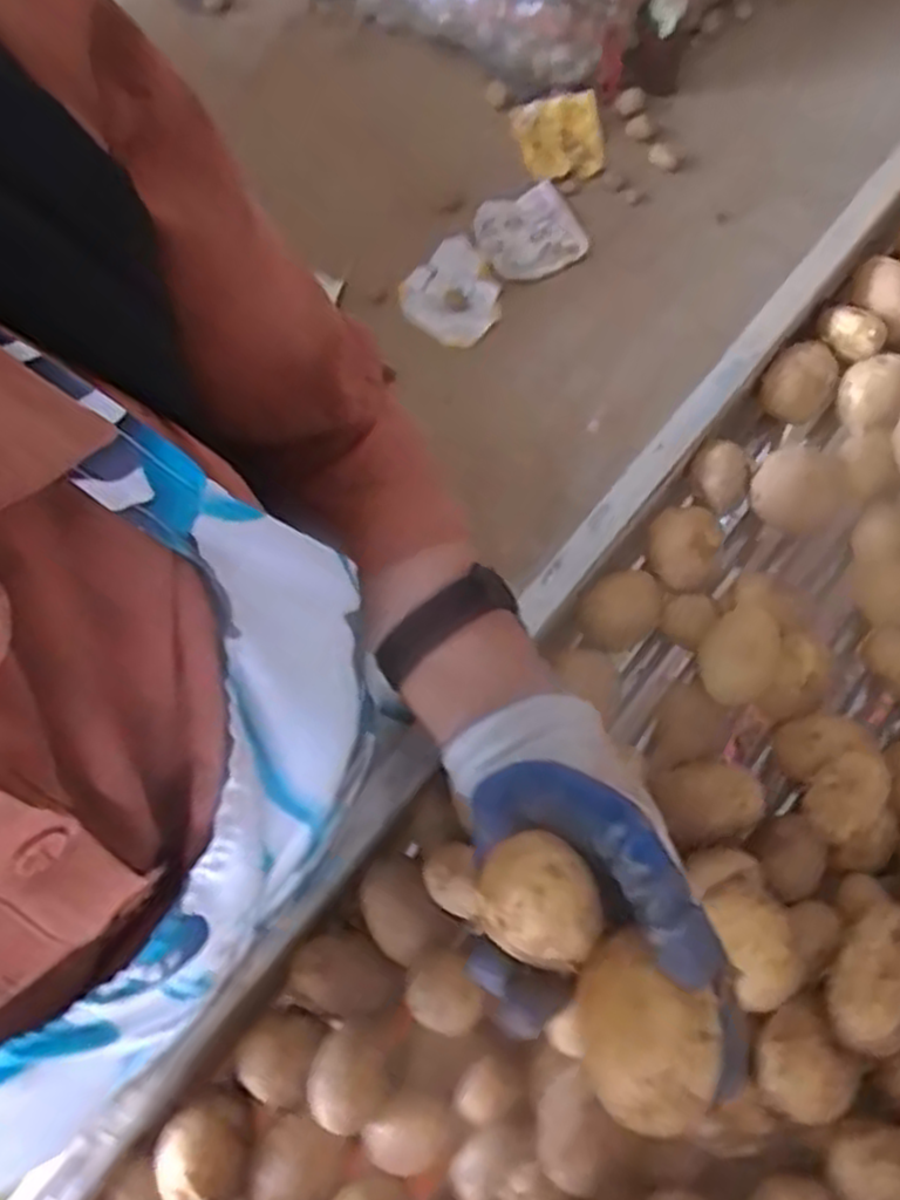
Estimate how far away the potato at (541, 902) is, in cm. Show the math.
Edge pixels: (540, 830), (540, 969)
Physical size ≈ 5.5 cm
Size in the image = 969 − 830 = 139 px
Focal length ≈ 850 px
Depth = focal length × physical size / size in the image = 850 × 5.5 / 139 = 33.6 cm
